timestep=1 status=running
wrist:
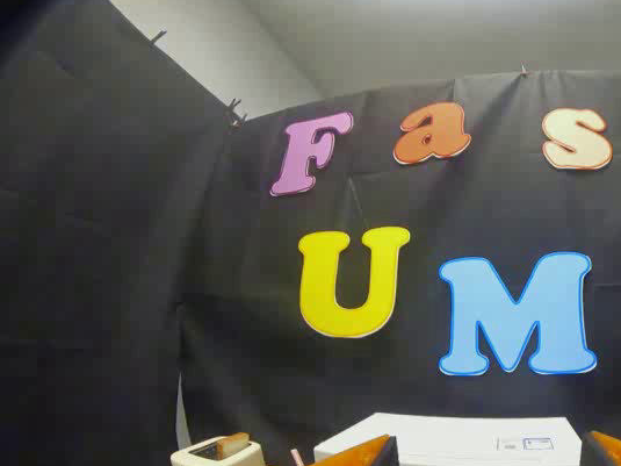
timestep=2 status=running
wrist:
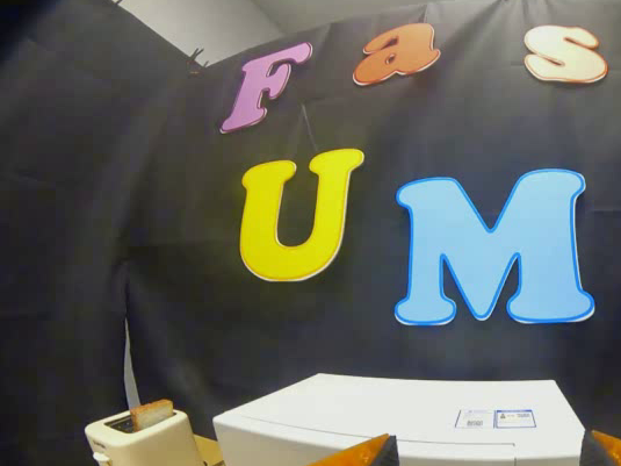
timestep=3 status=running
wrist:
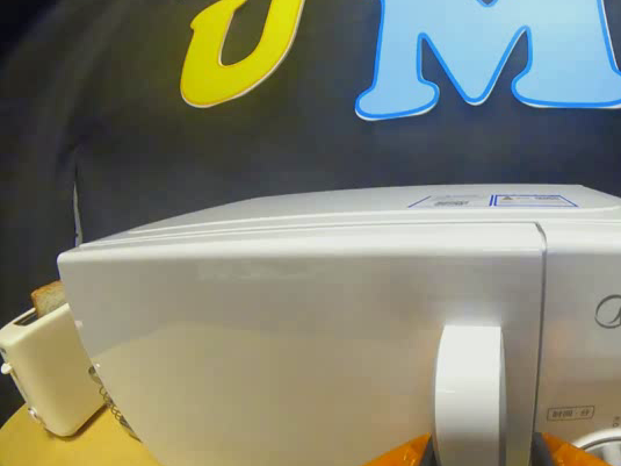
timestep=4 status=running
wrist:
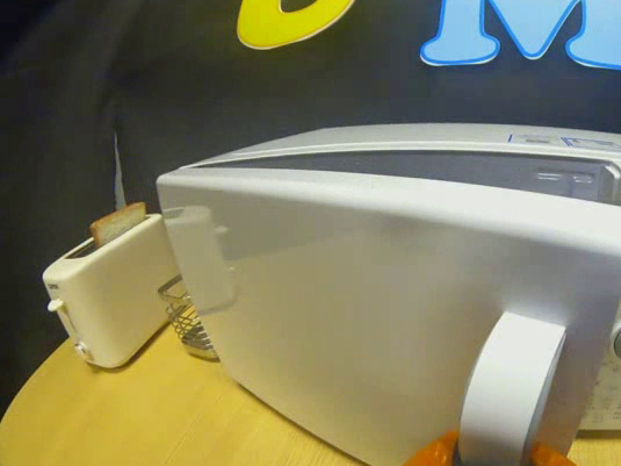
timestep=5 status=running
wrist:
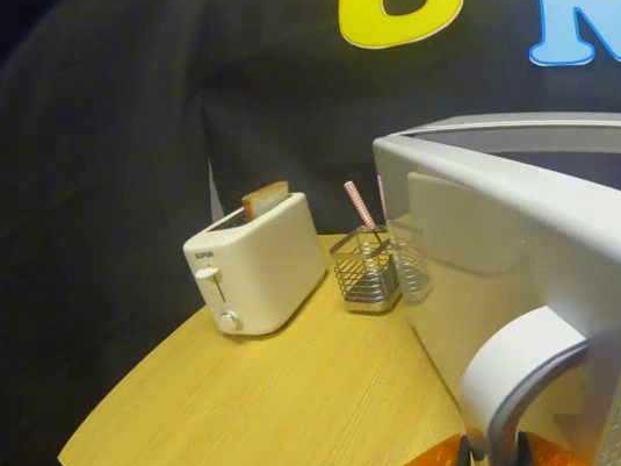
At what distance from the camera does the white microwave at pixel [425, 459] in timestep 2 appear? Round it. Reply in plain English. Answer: Roughly 10 inches.
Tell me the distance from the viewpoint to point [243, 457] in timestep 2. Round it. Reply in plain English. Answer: Estimated at 13 inches.
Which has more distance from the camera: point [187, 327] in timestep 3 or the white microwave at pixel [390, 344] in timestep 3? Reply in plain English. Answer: Point [187, 327] in timestep 3 lies farther out.
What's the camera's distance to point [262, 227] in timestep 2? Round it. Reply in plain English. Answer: It's 33 inches away.
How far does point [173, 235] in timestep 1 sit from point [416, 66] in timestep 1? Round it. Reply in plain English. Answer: approx 70 inches
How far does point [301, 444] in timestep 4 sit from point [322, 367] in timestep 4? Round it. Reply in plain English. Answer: 6 inches
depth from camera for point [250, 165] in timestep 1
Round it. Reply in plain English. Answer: Its depth is about 51 inches.
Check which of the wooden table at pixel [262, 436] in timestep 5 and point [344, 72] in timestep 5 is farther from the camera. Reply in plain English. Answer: The more distant is point [344, 72] in timestep 5.
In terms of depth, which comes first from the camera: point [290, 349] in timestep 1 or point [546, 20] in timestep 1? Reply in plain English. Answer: I'd say point [290, 349] in timestep 1.
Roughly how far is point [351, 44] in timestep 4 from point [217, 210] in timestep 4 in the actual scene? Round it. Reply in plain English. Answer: 18 inches or so.
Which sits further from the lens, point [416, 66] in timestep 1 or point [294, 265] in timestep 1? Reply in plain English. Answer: Point [416, 66] in timestep 1 is farther.
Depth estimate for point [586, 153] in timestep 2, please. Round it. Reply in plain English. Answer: 21 inches or so.
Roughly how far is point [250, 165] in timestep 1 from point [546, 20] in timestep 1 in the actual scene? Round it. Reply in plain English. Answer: Roughly 65 inches.
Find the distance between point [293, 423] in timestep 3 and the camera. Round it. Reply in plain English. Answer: I'd estimate 6 inches.
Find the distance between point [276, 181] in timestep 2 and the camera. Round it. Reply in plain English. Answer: 34 inches.
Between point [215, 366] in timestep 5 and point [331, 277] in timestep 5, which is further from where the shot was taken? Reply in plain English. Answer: It would be point [331, 277] in timestep 5.
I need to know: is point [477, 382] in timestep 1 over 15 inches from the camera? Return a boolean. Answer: True
